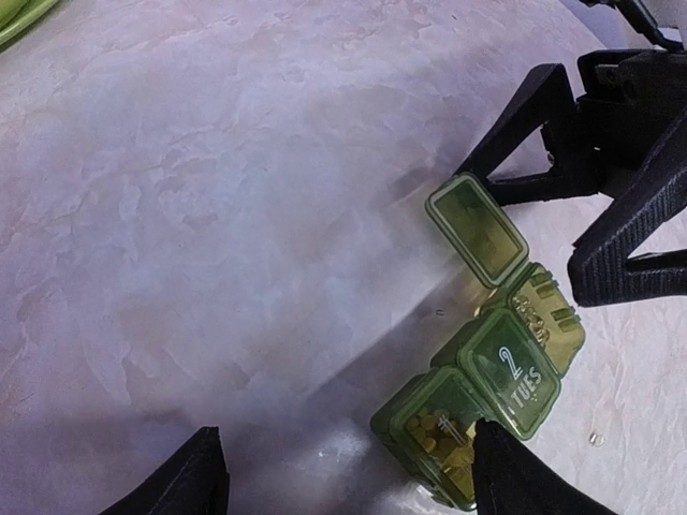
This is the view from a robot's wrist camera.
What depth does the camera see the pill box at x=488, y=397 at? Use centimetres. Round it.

I'd say 10 cm.

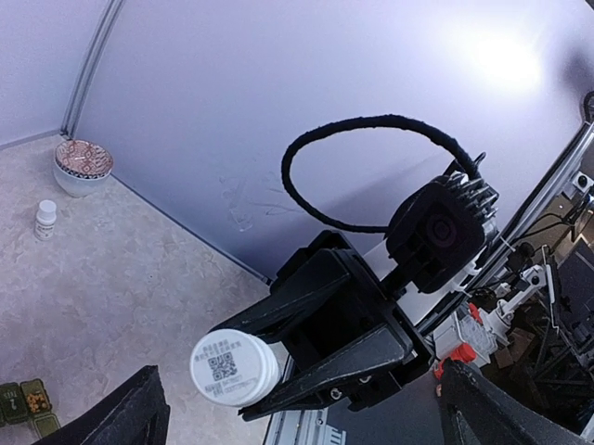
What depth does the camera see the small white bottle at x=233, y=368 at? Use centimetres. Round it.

I'd say 10 cm.

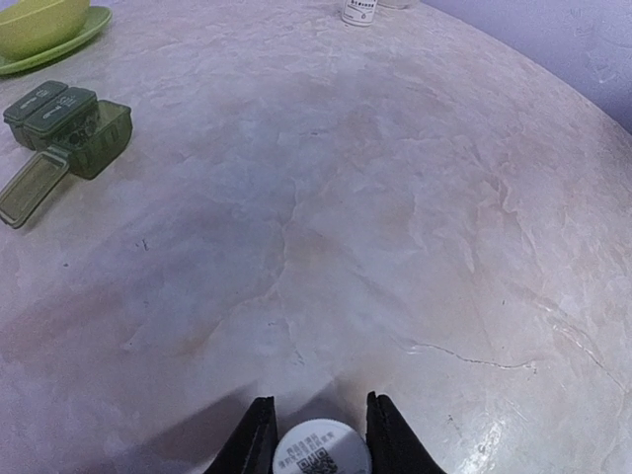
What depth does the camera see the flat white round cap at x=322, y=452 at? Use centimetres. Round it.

I'd say 8 cm.

